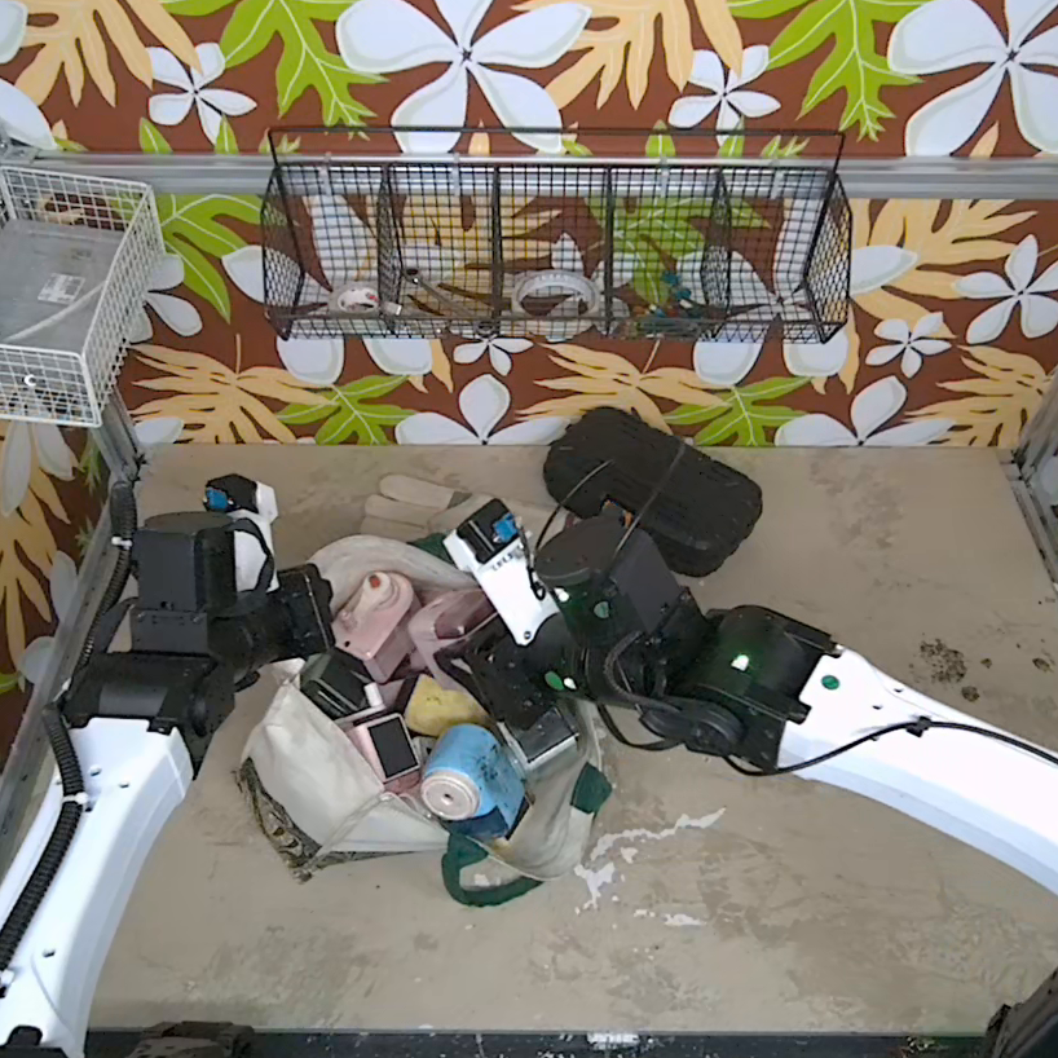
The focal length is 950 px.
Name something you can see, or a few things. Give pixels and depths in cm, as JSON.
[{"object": "white tape roll in basket", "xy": [577, 290], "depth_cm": 99.6}, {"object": "black wire basket", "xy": [389, 232], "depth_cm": 98.5}]
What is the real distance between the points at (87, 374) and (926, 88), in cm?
81.0
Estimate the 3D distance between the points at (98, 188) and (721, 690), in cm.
80.1
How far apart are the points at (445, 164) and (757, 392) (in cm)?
49.0
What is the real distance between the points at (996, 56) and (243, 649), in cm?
85.2
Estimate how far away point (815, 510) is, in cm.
117.7
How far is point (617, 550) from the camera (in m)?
0.53
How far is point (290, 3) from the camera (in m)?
0.84
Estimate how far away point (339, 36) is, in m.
0.86
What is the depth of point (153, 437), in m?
1.25
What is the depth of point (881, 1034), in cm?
81.1
